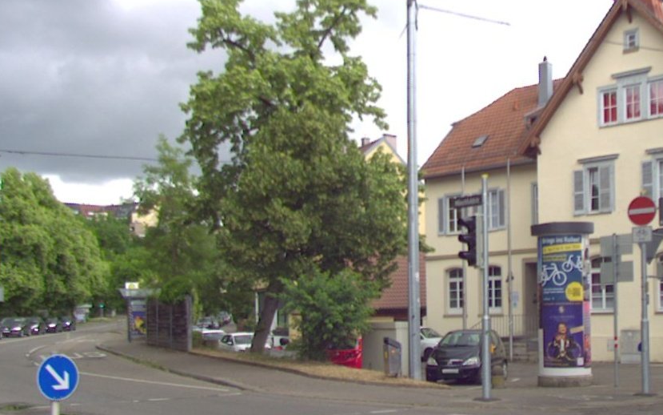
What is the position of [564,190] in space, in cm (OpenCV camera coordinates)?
(905, -67, 3057)

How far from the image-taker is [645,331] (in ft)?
90.8

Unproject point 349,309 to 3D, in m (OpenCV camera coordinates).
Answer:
(0.48, 2.51, 20.07)

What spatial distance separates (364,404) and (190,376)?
7.25 meters

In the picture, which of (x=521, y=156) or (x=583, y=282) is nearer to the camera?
(x=583, y=282)

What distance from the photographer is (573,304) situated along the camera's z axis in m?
19.8

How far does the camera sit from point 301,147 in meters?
23.0

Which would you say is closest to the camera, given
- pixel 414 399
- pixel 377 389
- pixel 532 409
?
pixel 532 409

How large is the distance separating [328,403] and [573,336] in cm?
815

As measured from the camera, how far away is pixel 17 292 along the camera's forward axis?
7701 centimetres

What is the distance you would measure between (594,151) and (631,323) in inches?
254

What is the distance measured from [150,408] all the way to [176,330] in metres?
17.4

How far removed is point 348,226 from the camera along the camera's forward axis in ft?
72.5

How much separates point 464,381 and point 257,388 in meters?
7.17

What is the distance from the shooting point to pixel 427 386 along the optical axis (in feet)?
60.9

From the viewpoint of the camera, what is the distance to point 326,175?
21093mm

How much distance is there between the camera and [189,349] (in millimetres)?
29241

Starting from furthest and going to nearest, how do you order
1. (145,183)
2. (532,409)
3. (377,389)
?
(145,183), (377,389), (532,409)

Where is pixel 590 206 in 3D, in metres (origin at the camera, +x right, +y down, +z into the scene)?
(9.90, -0.06, 29.91)

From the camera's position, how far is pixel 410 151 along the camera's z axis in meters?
20.6

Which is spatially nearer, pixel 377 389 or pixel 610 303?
pixel 377 389

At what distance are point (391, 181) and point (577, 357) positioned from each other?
36.0 feet

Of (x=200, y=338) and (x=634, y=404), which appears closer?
(x=634, y=404)
